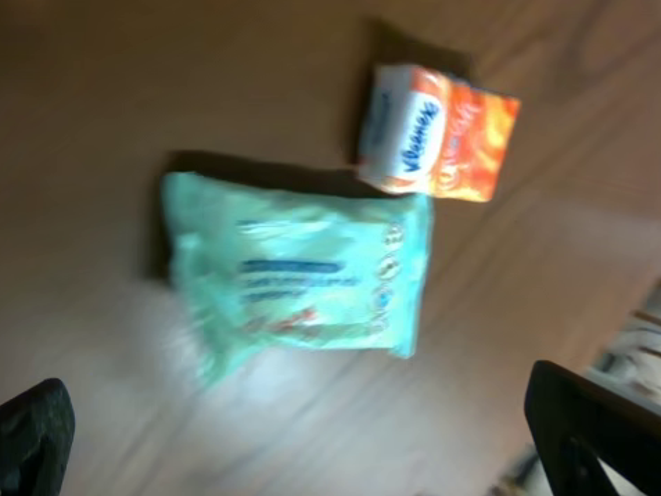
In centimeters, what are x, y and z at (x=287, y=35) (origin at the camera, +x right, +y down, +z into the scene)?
(-1.8, -8.7, 18.2)

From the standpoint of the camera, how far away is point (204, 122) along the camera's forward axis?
0.570 feet

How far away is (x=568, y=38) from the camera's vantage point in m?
0.273

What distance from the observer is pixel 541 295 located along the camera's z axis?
34.5cm

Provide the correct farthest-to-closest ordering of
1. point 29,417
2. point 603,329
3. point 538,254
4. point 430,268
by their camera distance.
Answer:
point 603,329
point 538,254
point 430,268
point 29,417

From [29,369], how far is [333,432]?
17.1cm

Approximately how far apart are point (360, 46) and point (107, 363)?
0.177 metres

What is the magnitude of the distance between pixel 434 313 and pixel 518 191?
93 millimetres

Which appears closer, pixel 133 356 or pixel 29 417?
pixel 29 417

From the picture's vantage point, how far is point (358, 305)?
21.1cm

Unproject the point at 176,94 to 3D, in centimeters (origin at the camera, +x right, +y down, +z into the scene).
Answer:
(-5.8, -5.8, 16.5)

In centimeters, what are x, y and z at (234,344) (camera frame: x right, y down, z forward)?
(-4.0, 4.0, 18.6)

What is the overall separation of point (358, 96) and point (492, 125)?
65 mm

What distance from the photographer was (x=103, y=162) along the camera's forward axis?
15.8 cm

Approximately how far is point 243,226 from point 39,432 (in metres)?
0.108

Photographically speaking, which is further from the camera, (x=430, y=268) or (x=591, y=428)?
(x=430, y=268)

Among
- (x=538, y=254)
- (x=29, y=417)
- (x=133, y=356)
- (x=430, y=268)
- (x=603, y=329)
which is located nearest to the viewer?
(x=29, y=417)

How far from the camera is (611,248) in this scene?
37.7 centimetres

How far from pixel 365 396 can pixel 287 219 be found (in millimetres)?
143

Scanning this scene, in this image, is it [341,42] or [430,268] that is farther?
[430,268]

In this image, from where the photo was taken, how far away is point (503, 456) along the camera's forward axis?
393mm

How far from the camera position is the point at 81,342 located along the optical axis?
0.173 metres

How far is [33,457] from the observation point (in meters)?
0.078
